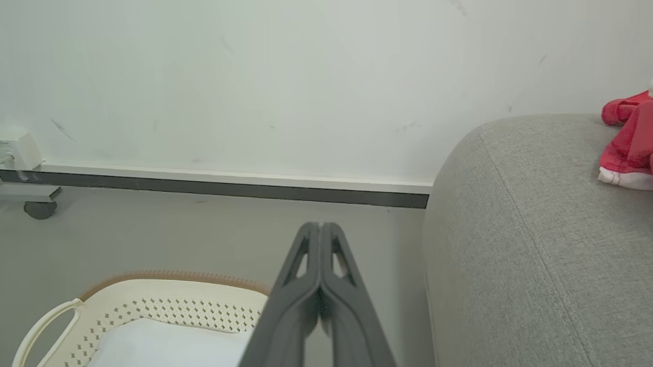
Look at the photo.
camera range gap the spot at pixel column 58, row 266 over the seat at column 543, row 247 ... 17 inches
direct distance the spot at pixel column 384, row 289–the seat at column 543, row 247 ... 16 inches
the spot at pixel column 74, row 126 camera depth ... 33 inches
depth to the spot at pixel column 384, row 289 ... 25 inches
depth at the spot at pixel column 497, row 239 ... 12 inches
